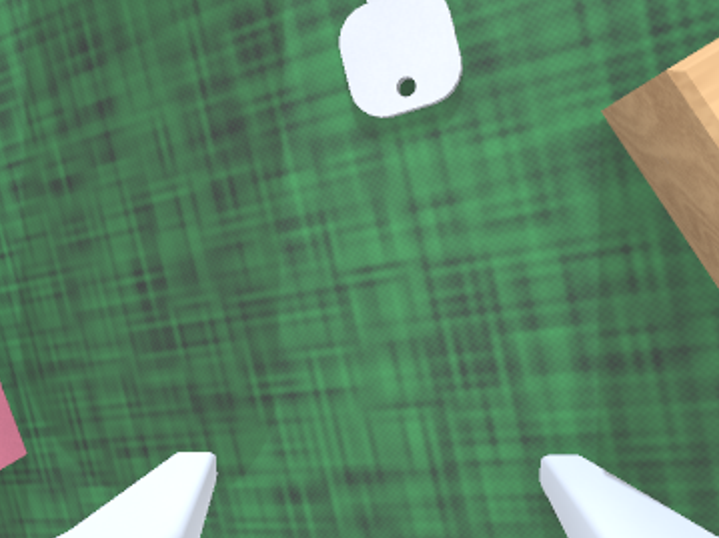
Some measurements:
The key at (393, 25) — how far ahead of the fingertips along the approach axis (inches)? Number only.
0.7
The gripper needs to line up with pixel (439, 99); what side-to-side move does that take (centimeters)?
right by 1.2
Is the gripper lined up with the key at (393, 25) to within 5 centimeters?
No
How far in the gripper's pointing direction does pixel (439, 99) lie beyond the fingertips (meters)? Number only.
0.014
